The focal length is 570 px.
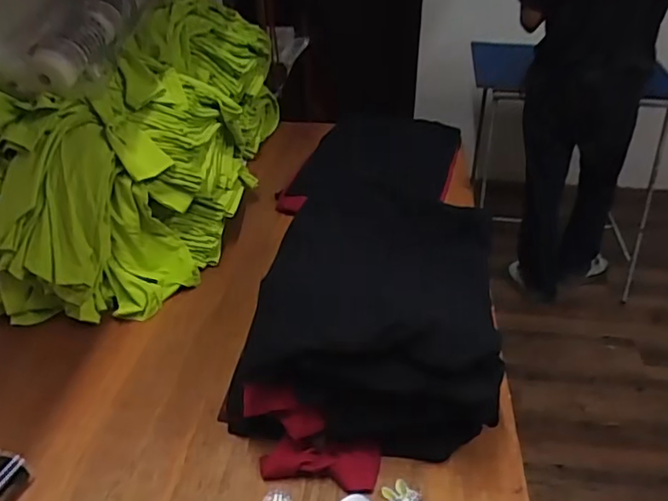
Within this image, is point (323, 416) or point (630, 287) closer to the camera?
point (323, 416)

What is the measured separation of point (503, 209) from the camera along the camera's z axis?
8.417 ft

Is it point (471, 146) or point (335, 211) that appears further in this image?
point (471, 146)

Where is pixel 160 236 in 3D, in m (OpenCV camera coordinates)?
(-0.324, -0.026, 1.066)

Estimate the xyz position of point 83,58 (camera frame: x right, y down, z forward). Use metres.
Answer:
(-0.440, -0.338, 1.010)

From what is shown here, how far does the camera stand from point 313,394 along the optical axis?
724 millimetres

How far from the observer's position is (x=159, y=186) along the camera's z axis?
1.011 m

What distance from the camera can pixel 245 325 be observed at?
1.145 m

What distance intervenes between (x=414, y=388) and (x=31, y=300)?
2.286 feet

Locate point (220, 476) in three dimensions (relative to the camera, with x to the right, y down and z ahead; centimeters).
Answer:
(-15.6, 31.0, 77.5)

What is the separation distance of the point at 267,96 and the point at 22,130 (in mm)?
728

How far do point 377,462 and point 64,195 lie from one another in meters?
0.661

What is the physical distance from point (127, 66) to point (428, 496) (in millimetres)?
883

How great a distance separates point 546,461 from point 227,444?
1.230 metres

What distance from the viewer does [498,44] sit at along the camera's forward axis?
2518mm

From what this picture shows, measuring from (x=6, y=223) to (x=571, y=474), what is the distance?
1592 mm

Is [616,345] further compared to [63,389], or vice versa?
[616,345]

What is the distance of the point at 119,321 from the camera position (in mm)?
1008

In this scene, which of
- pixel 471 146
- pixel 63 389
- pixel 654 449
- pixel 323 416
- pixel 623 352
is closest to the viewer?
pixel 323 416

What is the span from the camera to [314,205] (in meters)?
1.222

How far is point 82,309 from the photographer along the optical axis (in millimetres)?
986

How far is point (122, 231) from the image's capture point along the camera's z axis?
39.64 inches

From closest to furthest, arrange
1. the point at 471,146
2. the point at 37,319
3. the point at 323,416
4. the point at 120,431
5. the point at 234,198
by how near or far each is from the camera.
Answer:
1. the point at 323,416
2. the point at 120,431
3. the point at 37,319
4. the point at 234,198
5. the point at 471,146
